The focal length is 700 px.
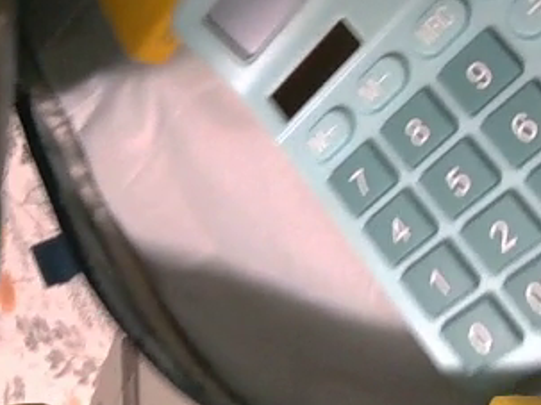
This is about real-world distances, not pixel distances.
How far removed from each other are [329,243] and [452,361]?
58 millimetres

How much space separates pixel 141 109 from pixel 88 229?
0.057 meters

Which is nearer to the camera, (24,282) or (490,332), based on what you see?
(490,332)

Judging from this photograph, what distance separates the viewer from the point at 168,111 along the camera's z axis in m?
0.268

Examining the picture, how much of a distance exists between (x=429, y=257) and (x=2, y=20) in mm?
162

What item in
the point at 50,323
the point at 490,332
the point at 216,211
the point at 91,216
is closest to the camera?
the point at 490,332

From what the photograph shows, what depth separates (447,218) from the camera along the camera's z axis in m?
0.183

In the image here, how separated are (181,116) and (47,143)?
0.083m

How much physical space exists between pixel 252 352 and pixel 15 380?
290 mm

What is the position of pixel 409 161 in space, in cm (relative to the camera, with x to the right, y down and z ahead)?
(3.7, -1.1, 18.7)

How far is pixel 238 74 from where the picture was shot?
0.698ft

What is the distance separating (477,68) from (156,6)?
0.353 ft

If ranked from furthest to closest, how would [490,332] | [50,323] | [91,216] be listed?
[50,323]
[91,216]
[490,332]

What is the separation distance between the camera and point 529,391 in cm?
17.8

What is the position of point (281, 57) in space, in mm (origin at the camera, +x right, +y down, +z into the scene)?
(3, -43, 204)

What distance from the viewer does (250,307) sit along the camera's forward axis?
253 millimetres

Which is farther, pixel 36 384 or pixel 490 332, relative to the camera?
pixel 36 384

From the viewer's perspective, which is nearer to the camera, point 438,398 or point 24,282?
point 438,398

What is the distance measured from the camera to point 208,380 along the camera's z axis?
0.253 metres

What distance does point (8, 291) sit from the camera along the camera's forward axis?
475mm

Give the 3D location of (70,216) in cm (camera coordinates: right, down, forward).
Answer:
(-8.5, 0.6, 29.7)

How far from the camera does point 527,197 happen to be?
0.562ft

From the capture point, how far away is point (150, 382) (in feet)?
1.006
